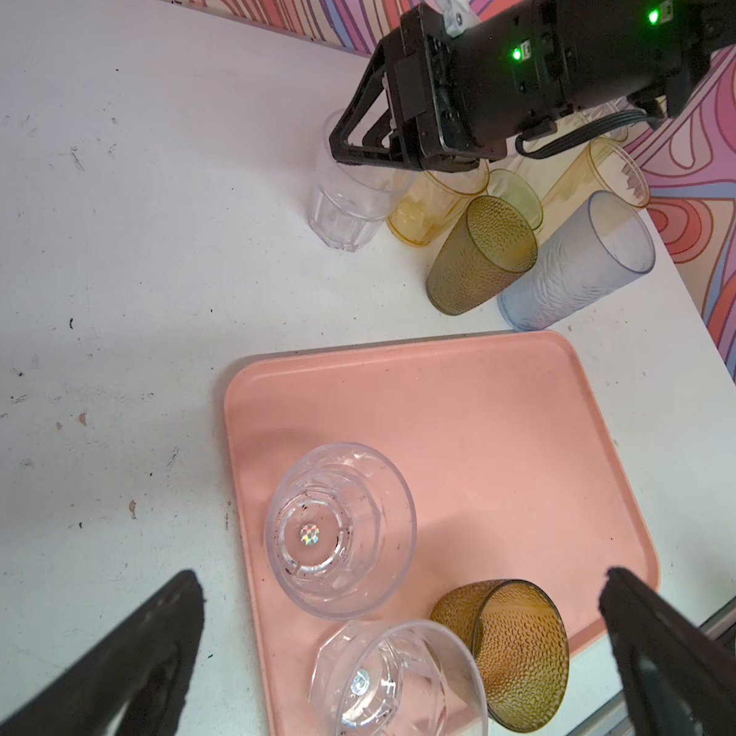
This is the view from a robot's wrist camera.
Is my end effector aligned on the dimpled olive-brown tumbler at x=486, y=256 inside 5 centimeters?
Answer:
no
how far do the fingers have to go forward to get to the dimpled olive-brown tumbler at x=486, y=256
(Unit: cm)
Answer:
About 27.9 centimeters.
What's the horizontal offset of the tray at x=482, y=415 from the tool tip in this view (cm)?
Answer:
Just about 7.9 centimeters right.
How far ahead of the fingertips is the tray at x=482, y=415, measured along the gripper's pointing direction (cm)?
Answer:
Approximately 27.0 centimeters.
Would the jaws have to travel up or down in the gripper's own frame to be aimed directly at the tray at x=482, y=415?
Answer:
It's down in the gripper's frame.
